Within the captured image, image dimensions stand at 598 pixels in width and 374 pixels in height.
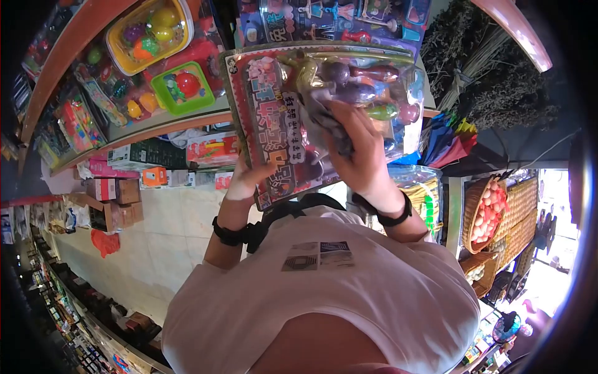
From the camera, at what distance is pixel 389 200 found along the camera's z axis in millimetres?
250

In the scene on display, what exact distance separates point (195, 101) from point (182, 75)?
0.219 feet

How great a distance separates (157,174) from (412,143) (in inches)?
49.70

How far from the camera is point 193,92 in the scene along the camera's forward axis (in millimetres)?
344

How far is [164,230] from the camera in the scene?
1.483 m

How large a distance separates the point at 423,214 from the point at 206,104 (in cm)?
102.6

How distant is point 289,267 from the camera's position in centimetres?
23.7

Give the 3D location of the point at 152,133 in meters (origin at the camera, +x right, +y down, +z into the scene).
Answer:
(-0.423, -0.141, 0.461)

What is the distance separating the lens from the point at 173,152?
1130 mm

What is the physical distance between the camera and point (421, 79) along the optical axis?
305mm

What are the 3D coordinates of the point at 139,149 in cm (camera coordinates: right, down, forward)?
(-83.2, -16.9, 80.1)

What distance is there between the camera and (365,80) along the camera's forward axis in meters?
0.319

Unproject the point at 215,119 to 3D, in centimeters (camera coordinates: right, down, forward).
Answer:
(-19.1, -15.3, 44.4)

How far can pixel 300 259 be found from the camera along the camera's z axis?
259 millimetres

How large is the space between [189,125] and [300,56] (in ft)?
1.132

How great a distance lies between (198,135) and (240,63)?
756 millimetres

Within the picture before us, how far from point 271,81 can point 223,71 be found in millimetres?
74

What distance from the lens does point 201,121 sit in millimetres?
443
